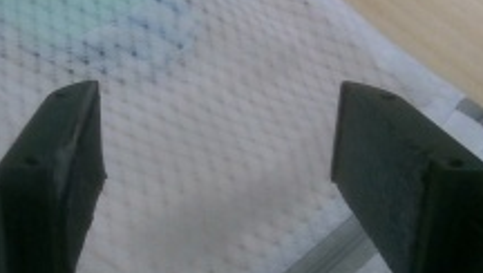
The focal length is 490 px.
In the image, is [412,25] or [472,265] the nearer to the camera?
[472,265]

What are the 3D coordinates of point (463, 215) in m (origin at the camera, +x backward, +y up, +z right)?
(-0.077, -0.011, 0.032)

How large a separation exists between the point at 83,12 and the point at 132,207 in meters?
0.084

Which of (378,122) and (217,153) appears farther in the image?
(217,153)

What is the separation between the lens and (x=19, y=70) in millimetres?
186

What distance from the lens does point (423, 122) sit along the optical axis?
8.8 centimetres

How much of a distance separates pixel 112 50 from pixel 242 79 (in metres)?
0.054

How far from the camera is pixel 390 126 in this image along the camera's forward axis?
0.087 metres

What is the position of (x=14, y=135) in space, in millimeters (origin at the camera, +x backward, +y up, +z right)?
(-176, 0, -87)

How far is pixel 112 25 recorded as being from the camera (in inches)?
7.67

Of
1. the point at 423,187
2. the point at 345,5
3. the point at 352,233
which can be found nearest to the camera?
the point at 423,187

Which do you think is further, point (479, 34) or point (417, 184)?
point (479, 34)

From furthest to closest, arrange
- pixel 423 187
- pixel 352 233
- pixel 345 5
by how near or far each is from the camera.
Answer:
pixel 345 5
pixel 352 233
pixel 423 187

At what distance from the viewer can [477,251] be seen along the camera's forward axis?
7.7cm

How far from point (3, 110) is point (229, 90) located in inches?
3.54

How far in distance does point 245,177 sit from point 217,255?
3.0cm

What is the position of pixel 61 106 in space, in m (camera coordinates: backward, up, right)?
(-0.086, 0.005, -0.033)

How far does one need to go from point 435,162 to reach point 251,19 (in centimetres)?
14.6

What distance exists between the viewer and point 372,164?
0.093m

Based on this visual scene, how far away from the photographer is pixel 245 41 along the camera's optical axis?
8.09 inches

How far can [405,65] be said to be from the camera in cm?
20.9

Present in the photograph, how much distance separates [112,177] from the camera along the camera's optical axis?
6.94 inches

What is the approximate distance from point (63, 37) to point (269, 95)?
0.088m
